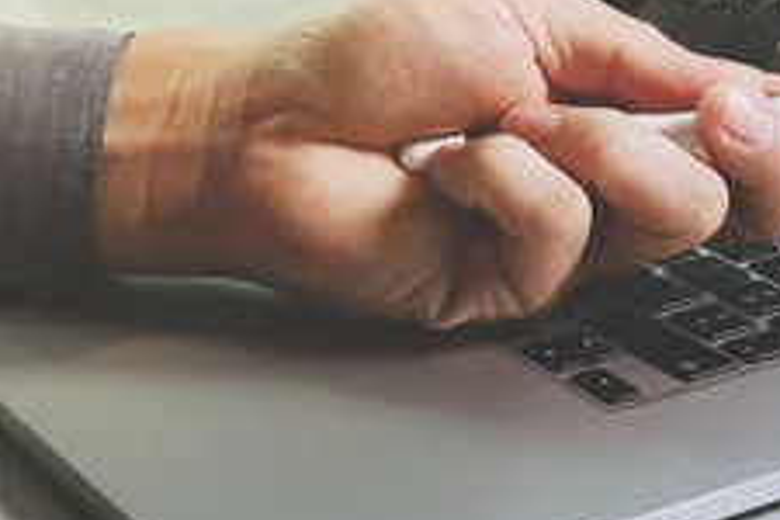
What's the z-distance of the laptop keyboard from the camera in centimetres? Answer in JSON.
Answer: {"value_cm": 56.8}
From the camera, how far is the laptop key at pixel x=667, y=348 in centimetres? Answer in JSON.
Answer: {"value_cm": 55.1}
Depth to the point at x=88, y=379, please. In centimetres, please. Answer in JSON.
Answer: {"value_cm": 53.9}
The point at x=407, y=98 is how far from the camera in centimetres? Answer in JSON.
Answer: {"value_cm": 57.9}
